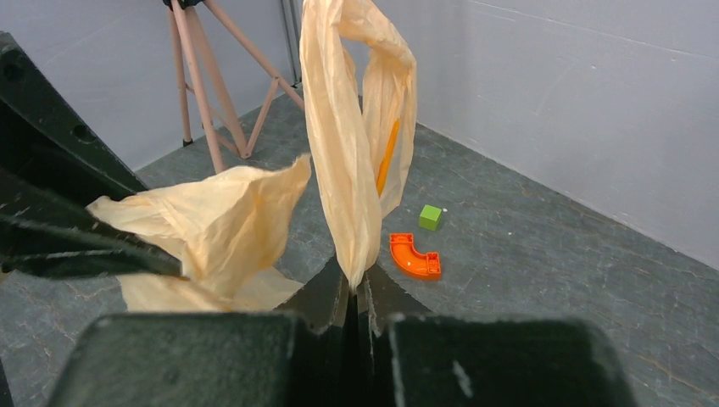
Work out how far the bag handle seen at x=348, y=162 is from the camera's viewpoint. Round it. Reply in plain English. I'd say 4 inches.
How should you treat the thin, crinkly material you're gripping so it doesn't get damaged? Pull gently to avoid tearing it.
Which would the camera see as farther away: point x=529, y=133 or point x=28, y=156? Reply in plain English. That would be point x=529, y=133.
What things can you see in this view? Dark gripper jaws, a crinkly cream plastic bag, a curved orange piece, a small green block, and a pinkish tripod on a grey floor by pale walls.
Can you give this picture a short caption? Gripper holding a thin cream plastic bag
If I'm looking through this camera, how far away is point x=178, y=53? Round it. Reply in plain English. That's 22 inches.
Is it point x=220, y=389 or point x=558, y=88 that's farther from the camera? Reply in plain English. I think point x=558, y=88.
